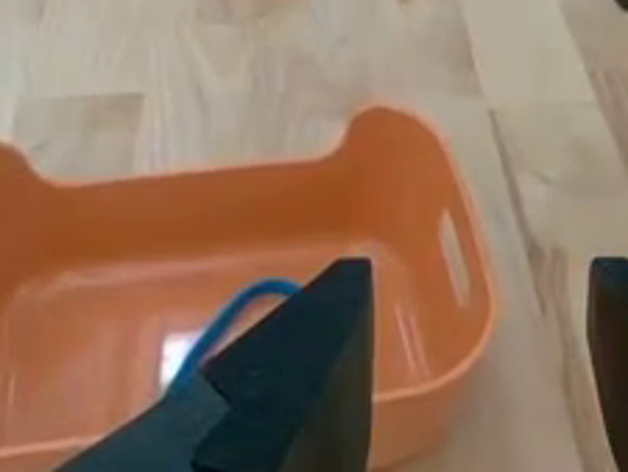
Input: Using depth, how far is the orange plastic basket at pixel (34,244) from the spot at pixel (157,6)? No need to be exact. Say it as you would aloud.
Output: one hundred fifty-four millimetres
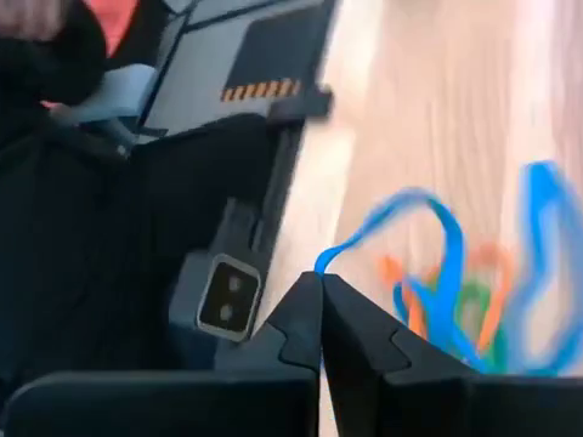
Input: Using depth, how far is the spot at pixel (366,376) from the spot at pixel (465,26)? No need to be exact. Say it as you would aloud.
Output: two hundred sixty-eight millimetres
